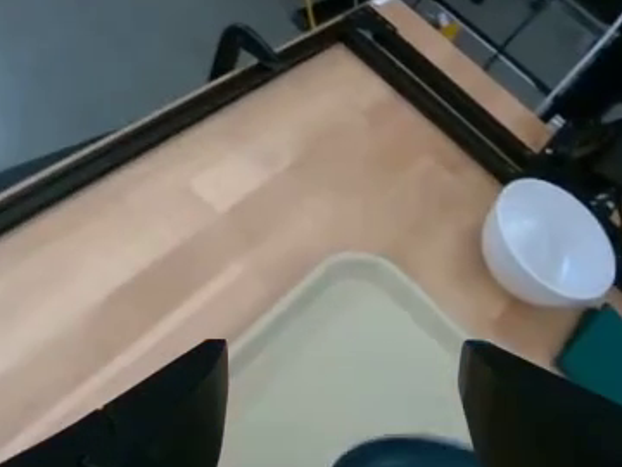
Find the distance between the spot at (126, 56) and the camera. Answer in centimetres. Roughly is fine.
194 centimeters.
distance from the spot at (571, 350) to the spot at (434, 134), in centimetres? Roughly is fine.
Roughly 32 centimeters in a straight line.
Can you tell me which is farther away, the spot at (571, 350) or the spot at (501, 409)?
The spot at (571, 350), by depth.
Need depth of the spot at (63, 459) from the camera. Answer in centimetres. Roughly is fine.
About 6 centimeters from the camera.
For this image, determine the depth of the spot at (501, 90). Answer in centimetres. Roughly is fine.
Roughly 90 centimeters from the viewpoint.
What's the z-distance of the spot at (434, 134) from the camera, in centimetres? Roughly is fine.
About 78 centimeters from the camera.
